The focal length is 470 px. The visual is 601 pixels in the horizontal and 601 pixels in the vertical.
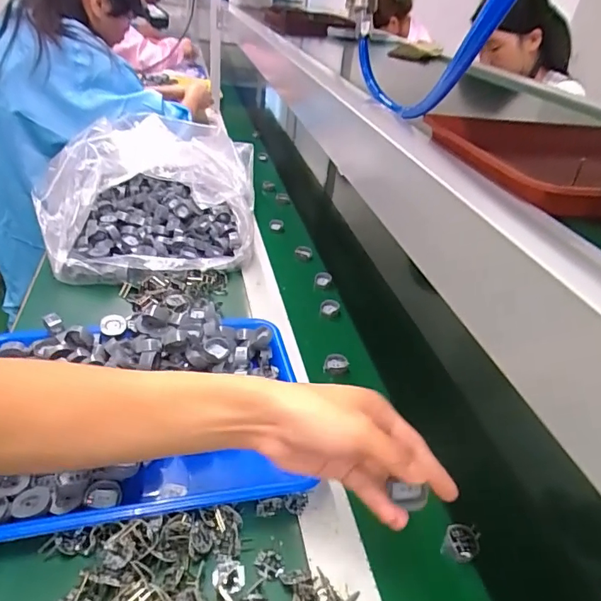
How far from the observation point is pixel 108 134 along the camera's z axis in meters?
0.811

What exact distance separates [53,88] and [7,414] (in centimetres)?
88.5

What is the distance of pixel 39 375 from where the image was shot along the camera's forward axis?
331 millimetres

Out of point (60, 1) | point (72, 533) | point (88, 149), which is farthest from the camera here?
point (60, 1)

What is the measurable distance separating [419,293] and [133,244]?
129.1 centimetres

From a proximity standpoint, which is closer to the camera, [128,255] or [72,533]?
[72,533]

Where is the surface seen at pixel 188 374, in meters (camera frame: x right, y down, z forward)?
(-0.082, 0.054, 0.345)

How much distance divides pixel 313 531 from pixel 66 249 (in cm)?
50.5

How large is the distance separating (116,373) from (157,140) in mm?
625

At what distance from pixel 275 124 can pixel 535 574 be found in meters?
1.740

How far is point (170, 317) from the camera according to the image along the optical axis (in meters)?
0.532

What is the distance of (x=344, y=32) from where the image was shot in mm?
943

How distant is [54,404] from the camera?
1.056 feet

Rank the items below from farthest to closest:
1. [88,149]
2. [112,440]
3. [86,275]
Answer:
[88,149], [86,275], [112,440]

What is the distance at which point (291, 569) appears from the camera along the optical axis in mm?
378

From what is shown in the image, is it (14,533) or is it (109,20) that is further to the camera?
(109,20)

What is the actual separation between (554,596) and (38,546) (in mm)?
981

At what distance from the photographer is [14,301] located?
125.3 centimetres

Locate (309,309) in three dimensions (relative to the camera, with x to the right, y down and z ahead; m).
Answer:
(0.013, 0.013, 0.693)

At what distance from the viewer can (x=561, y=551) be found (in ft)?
3.110

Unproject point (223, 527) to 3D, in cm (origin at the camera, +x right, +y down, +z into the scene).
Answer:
(-6.5, 19.0, 39.4)

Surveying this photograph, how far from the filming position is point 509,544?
100.6 centimetres

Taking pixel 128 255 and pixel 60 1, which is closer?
pixel 128 255
